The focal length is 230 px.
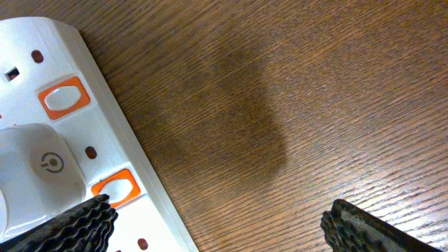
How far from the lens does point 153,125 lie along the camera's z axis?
0.136 metres

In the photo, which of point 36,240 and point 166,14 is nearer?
point 36,240

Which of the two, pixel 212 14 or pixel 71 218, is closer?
pixel 71 218

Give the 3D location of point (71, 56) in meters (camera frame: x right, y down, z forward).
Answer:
(-0.079, -0.036, 0.118)

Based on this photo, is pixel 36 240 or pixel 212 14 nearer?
pixel 36 240

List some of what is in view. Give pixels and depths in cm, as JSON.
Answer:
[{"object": "orange-red switch", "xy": [113, 189], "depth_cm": 11.7}, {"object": "white adapter", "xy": [38, 168], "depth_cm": 9.0}]

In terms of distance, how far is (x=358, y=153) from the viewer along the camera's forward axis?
0.121 m

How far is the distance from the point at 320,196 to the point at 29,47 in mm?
174

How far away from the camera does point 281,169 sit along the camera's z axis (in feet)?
0.422

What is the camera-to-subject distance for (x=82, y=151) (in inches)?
4.57

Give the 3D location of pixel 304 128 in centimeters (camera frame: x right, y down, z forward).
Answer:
(4.5, 0.2, 12.4)

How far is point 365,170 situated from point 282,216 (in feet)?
0.169

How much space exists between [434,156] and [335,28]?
83mm

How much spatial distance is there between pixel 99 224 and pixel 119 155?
4.0 centimetres

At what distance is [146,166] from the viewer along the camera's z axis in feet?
0.430

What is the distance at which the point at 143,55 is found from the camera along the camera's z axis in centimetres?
13.2

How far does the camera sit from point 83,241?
0.079 metres

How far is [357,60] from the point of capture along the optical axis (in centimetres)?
11.6
